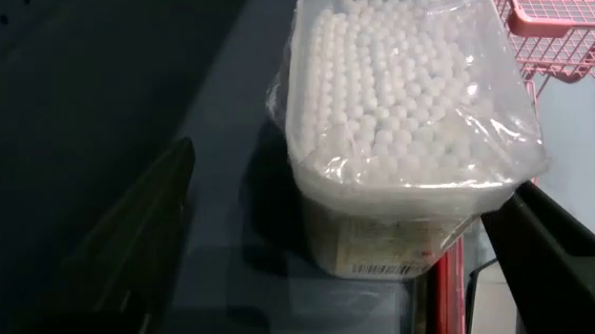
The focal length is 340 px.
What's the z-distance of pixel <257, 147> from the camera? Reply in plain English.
The depth of pixel <257, 147> is 0.190 m.
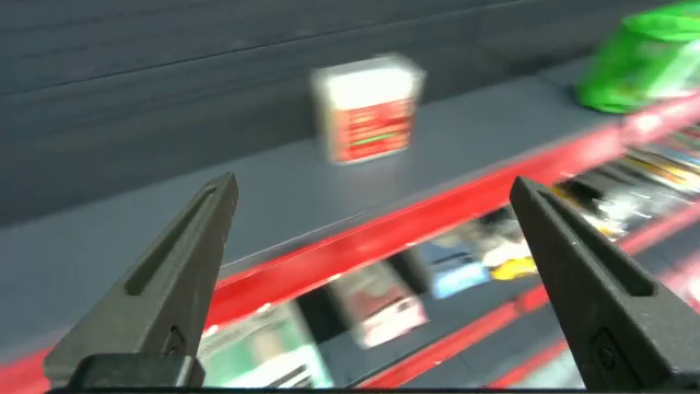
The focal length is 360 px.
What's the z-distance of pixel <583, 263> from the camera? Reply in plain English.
The depth of pixel <583, 263> is 0.092 m.
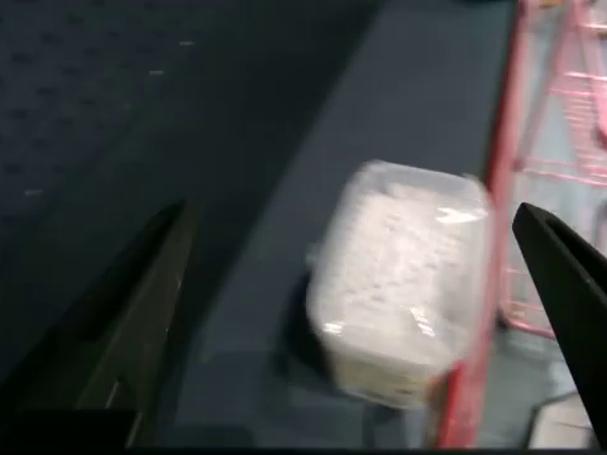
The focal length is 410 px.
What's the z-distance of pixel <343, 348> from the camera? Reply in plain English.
The depth of pixel <343, 348> is 0.154 m.
